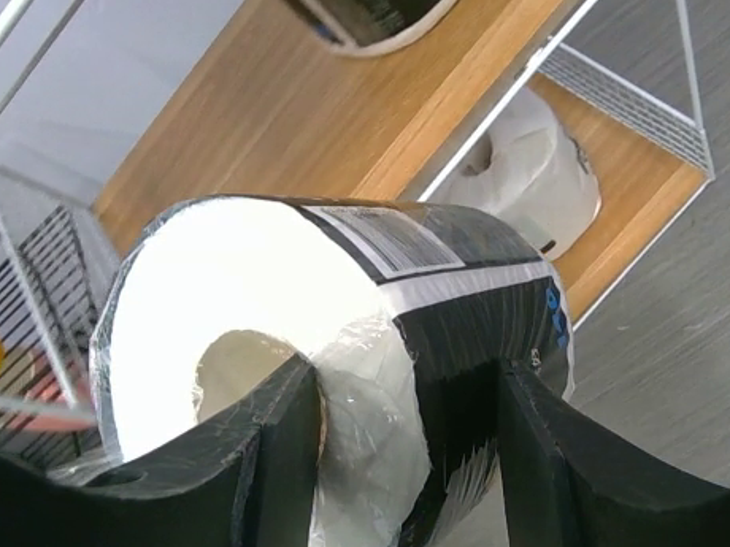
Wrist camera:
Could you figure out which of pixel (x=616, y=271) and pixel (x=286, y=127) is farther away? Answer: The farther one is pixel (x=616, y=271).
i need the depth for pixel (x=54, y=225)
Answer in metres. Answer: Somewhere near 0.653m.
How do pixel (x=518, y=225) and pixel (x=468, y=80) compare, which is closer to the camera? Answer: Pixel (x=468, y=80) sits closer.
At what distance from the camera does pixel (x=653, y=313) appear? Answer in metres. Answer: 0.431m, roughly.
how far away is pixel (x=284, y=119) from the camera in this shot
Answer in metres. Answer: That's 0.327m.
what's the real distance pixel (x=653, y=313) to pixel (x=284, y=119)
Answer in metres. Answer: Approximately 0.290m.
